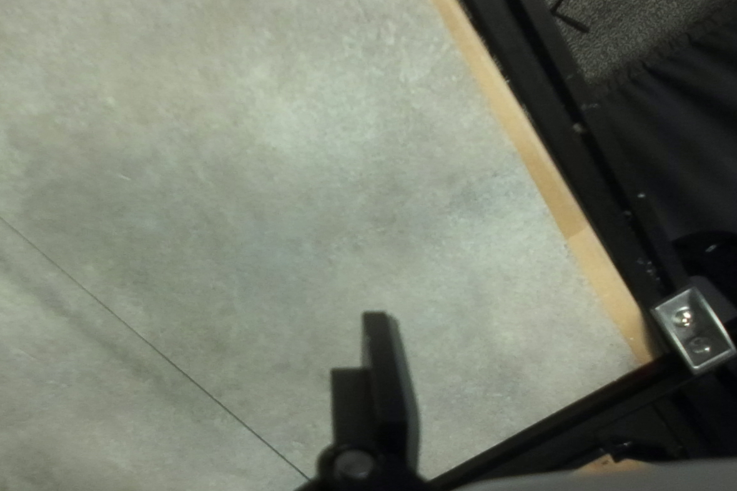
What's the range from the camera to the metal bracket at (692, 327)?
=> Approximately 28.2 centimeters
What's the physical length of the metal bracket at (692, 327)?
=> Approximately 3.4 centimeters
